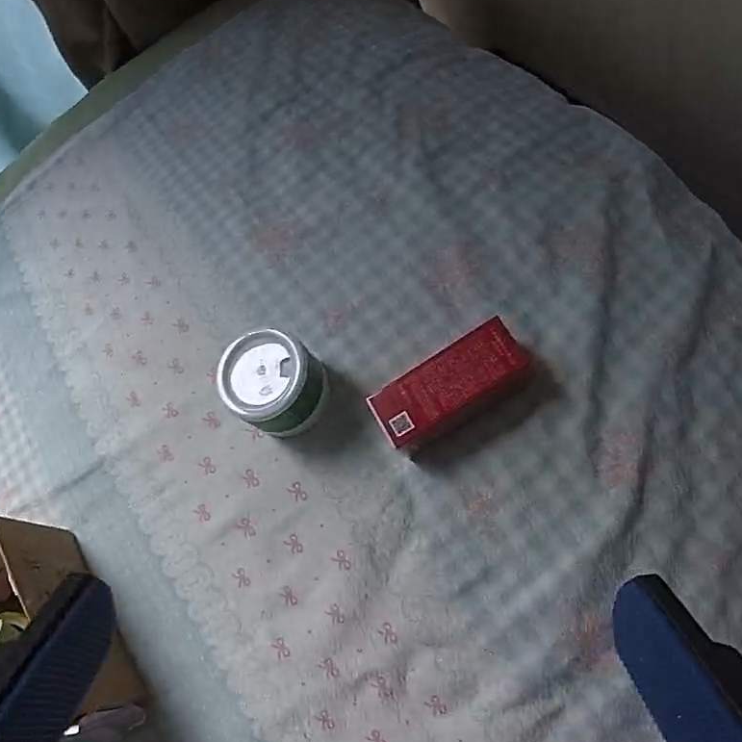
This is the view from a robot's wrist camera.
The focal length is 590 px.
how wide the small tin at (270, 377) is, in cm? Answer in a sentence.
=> The small tin at (270, 377) is roughly 8.0 centimetres across.
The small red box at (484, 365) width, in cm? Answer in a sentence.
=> The real width of the small red box at (484, 365) is roughly 4.5 centimetres.
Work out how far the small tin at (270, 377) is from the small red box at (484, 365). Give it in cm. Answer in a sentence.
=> Measured in 3D, the distance from the small tin at (270, 377) to the small red box at (484, 365) is 14.3 centimetres.
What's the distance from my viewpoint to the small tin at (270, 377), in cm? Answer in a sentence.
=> In camera coordinates, the small tin at (270, 377) has a depth of 39.8 centimetres.
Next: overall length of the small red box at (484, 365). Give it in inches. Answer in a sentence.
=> At its longest, the small red box at (484, 365) measures roughly 4.1 inches.
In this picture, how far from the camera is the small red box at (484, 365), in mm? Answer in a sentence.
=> The distance between the lens and the small red box at (484, 365) is 369 millimetres.
